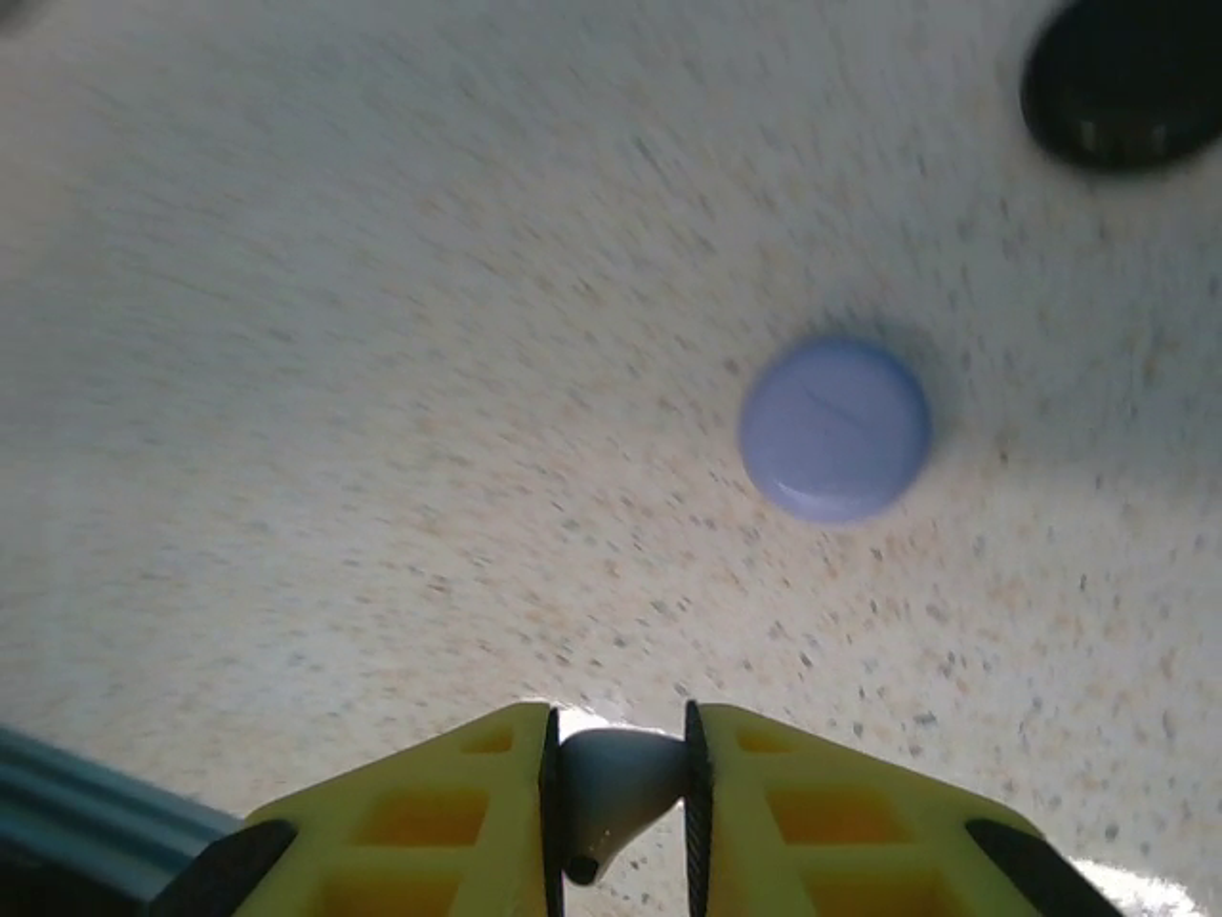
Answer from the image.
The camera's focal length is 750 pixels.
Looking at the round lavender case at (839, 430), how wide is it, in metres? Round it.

0.05 metres

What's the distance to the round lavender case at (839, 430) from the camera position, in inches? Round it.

7 inches

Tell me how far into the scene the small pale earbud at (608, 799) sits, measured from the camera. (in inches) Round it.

3 inches

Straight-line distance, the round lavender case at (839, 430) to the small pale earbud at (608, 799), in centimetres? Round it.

13 centimetres

